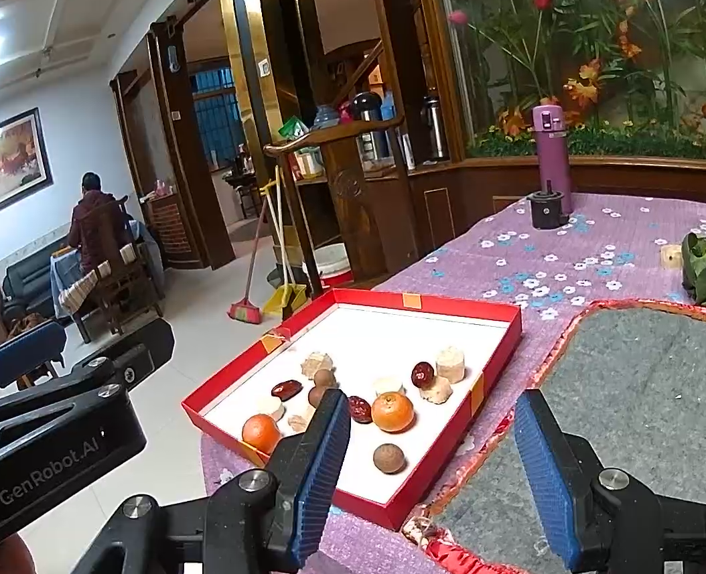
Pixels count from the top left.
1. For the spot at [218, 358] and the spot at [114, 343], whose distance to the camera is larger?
spot at [218, 358]
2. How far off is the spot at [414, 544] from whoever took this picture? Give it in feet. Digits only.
0.7
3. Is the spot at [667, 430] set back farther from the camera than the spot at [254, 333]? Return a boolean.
false
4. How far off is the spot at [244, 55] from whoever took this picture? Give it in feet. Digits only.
7.2
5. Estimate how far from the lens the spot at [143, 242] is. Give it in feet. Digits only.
10.7
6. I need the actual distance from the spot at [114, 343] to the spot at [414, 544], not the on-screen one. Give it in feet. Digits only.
0.7
